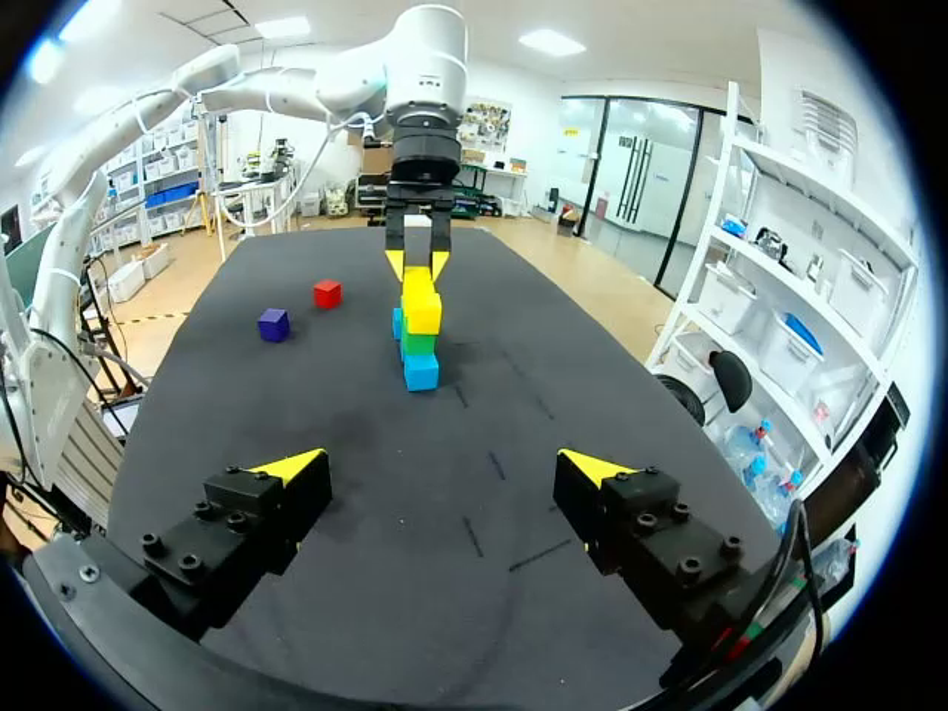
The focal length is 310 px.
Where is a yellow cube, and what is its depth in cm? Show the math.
Location: (422, 310)
Opposite edges: (422, 294), (422, 334)
Size in pixels = 334 - 294 = 40 px
Actual size ≈ 3.8 cm
Distance from the camera = focal length × actual size / size in pixels = 310 × 3.8 / 40 = 29.4 cm
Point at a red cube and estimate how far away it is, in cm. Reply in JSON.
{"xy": [328, 292], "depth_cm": 41.4}
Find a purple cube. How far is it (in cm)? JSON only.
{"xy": [274, 322], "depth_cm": 33.7}
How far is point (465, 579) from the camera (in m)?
0.17
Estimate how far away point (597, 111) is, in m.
3.16
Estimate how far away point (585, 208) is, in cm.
392.3
